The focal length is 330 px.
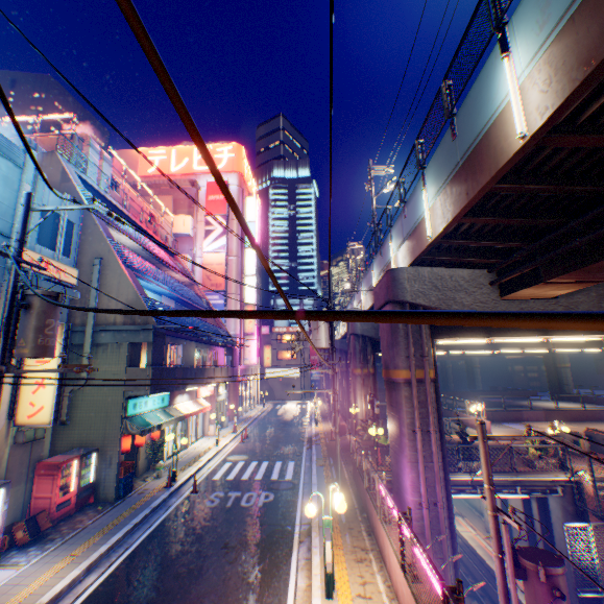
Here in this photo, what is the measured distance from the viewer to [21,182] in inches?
443

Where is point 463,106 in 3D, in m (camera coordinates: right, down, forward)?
(4.14, -5.03, 8.57)

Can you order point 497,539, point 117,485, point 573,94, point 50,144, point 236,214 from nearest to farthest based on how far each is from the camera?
point 236,214
point 573,94
point 497,539
point 117,485
point 50,144

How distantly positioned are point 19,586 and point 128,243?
59.5 ft

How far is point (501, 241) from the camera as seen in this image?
37.4 ft

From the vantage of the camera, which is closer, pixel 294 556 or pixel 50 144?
pixel 294 556

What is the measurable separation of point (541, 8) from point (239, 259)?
34981 millimetres

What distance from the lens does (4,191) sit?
10264mm

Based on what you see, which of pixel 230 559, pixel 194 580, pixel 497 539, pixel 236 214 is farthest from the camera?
pixel 230 559

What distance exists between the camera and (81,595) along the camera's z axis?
8408mm

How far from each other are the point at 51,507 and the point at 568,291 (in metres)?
20.3

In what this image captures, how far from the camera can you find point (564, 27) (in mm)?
5258

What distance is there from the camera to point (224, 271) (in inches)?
1457

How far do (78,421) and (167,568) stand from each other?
26.6ft

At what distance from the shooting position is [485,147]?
771 centimetres

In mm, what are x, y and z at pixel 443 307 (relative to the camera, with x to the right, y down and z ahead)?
(5681, 187, 13628)

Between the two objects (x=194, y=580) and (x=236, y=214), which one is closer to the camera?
(x=236, y=214)

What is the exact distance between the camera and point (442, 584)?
16.2 feet

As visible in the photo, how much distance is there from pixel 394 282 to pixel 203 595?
1166cm

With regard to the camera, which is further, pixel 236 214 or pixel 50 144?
pixel 50 144

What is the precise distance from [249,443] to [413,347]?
1645cm

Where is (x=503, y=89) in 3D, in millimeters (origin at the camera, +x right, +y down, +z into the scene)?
(4126, -4380, 6867)

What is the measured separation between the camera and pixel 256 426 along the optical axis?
32.6m
